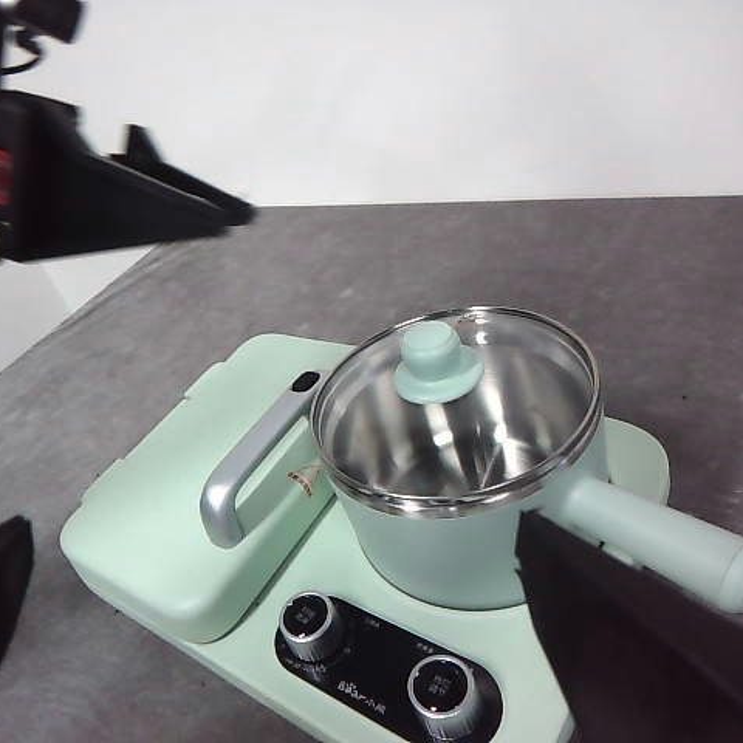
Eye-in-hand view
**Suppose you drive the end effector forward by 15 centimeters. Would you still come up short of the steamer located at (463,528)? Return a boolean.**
true

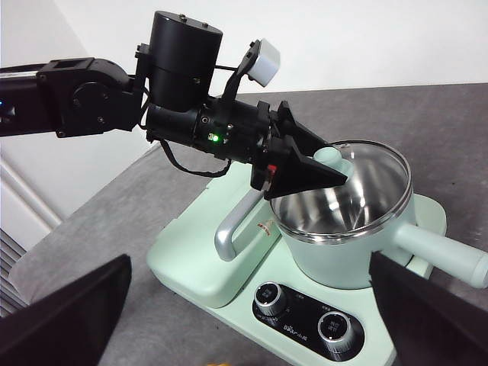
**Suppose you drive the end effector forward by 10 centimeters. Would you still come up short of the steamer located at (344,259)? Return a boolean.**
true

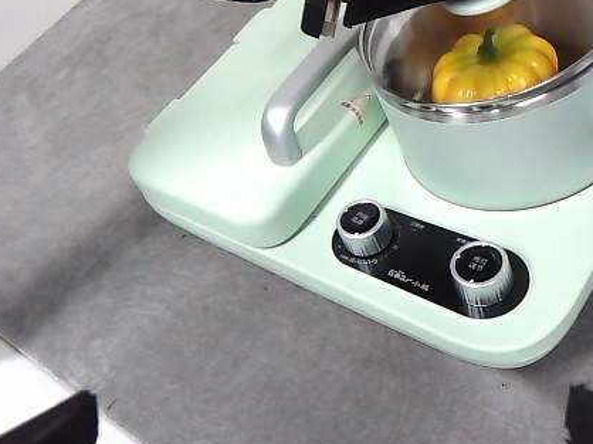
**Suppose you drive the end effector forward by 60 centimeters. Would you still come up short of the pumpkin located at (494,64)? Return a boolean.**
false

